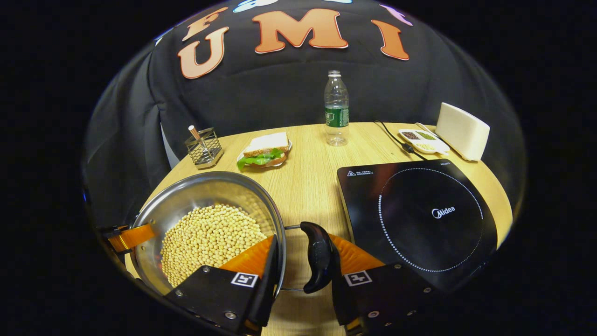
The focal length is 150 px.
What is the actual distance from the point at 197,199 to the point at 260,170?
0.583 feet

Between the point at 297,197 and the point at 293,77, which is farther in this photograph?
the point at 293,77

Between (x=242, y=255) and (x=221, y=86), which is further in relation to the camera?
(x=221, y=86)

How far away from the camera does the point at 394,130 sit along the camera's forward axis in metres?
0.460

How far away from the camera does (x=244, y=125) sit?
0.616 metres

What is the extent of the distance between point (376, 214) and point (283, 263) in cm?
11.9

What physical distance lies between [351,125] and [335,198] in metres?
0.412

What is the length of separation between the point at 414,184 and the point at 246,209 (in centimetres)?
25.8

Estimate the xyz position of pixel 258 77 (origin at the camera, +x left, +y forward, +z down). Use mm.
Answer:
(160, 463, -417)

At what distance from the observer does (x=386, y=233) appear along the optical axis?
128 mm

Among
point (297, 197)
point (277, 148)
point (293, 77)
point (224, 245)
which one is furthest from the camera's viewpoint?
point (293, 77)

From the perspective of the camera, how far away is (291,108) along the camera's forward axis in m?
0.561

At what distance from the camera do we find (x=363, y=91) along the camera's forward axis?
0.489m

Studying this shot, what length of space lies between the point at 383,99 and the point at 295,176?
0.556 m

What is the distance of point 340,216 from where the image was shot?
0.215 metres

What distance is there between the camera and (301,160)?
1.223 ft

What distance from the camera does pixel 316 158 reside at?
0.370 m

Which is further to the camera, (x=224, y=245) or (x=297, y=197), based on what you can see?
(x=297, y=197)

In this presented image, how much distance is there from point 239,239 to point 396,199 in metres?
0.221

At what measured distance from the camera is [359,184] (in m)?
0.199

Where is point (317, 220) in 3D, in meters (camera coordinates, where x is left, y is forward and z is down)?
(-0.028, 0.217, 0.085)

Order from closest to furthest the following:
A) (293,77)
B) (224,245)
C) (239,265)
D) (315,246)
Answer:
(239,265)
(315,246)
(224,245)
(293,77)

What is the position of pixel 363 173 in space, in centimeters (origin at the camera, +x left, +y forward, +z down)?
(-9.8, 21.5, 0.4)
